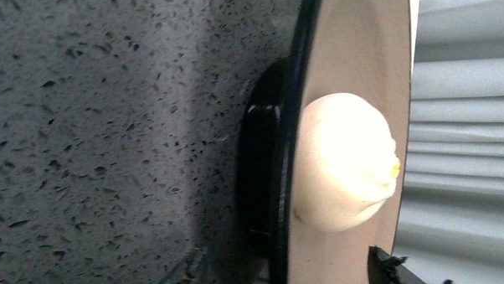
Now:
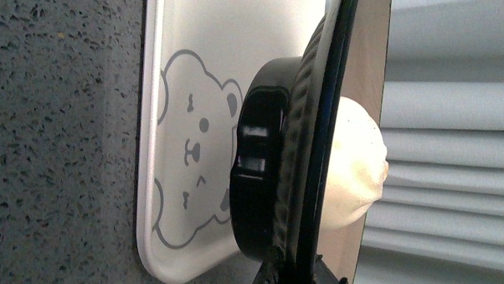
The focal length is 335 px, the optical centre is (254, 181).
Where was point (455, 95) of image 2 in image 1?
out of view
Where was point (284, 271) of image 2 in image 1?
on the gripper
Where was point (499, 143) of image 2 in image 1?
out of view
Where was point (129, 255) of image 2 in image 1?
hidden
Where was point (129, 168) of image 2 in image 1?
hidden
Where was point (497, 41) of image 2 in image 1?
out of view
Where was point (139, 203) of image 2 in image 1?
hidden
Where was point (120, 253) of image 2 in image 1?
hidden
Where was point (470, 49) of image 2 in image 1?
out of view
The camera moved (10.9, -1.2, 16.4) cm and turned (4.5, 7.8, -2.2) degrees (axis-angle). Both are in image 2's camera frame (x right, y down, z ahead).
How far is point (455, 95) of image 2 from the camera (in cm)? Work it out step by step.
In image 1: out of view, so can't triangulate
Depth by eye ≈ 36.4 cm
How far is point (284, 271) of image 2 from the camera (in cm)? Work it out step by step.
In image 1: it moves with the camera, so can't triangulate
Depth by eye ≈ 8.3 cm
